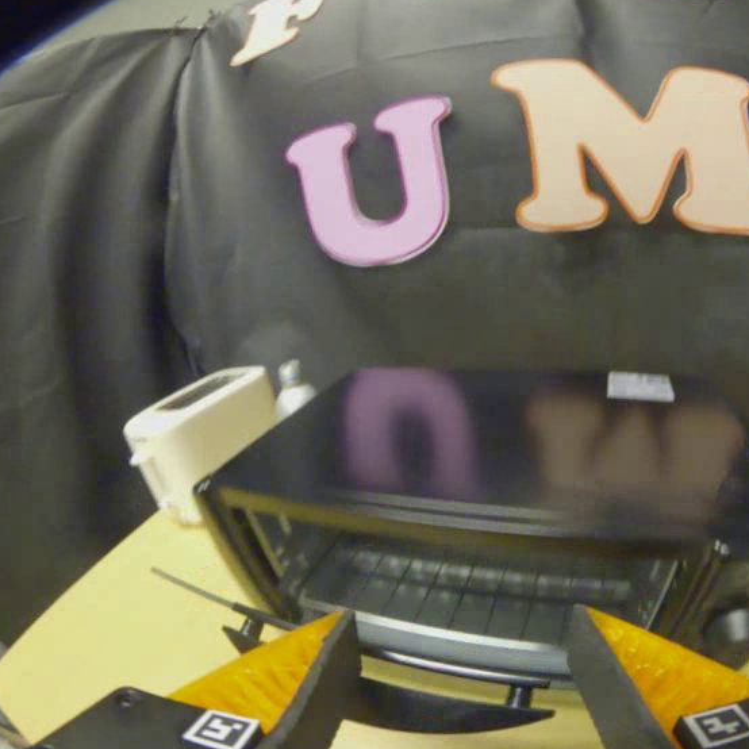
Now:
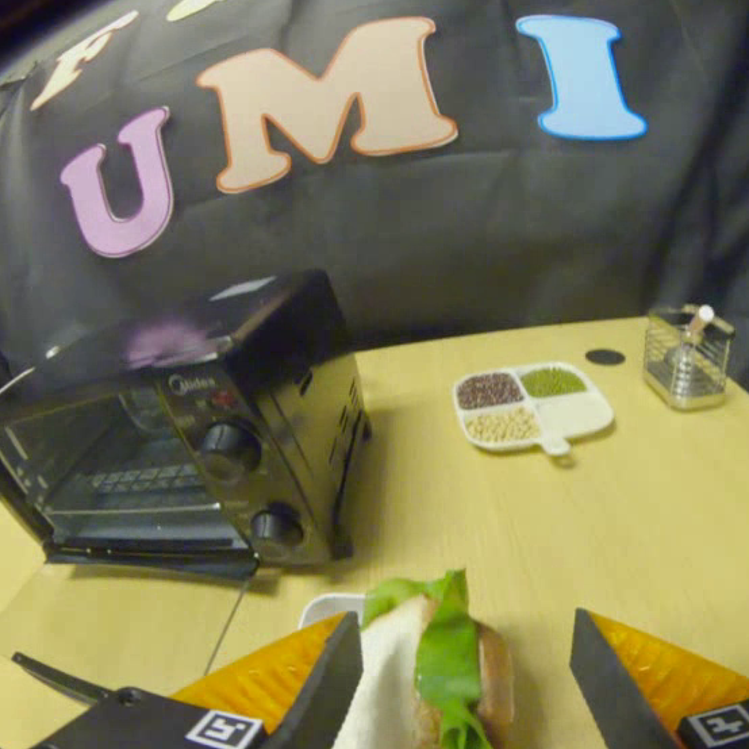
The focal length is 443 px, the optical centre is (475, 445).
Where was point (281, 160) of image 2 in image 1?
[598, 206]
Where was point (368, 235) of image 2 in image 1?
[675, 316]
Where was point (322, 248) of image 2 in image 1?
[621, 319]
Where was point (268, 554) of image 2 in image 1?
hidden
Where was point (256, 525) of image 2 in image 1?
hidden
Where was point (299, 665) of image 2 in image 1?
on the gripper
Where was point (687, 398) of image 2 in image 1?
out of view
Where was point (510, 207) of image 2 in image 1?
out of view
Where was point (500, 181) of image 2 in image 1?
out of view
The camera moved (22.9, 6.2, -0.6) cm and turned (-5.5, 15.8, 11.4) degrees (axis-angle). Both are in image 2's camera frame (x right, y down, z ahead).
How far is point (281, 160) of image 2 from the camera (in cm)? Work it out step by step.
Match in image 1: (598, 206)
Lens distortion: too large to triangulate
Estimated depth ≈ 47.4 cm
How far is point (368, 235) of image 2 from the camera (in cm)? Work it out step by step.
Match in image 1: (675, 316)
Lens distortion: too large to triangulate
Estimated depth ≈ 57.6 cm
